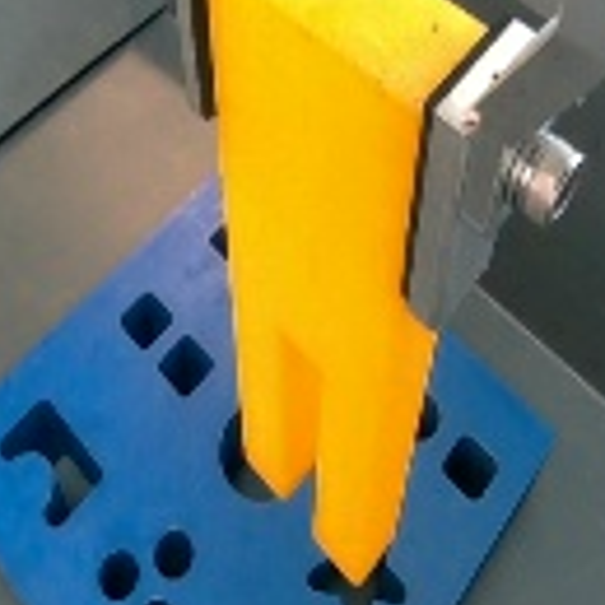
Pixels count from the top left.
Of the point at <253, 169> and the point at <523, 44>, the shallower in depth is the point at <523, 44>.
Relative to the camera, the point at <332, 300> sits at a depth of 155 millimetres.
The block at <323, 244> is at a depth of 147 millimetres.
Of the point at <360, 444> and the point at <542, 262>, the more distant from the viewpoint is the point at <542, 262>.
